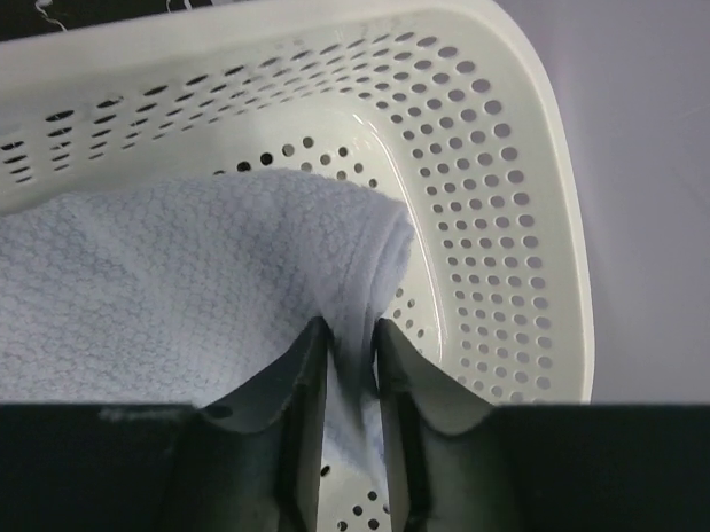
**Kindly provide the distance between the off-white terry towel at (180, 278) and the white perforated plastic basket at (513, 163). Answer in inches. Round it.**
Roughly 6 inches.

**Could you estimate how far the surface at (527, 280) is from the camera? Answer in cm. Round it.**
25 centimetres, roughly.

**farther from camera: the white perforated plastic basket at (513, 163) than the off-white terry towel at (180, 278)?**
yes

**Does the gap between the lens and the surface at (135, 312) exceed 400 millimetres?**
no

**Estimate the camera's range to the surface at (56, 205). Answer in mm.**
Estimated at 144 millimetres.

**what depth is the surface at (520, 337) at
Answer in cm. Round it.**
Around 26 centimetres.

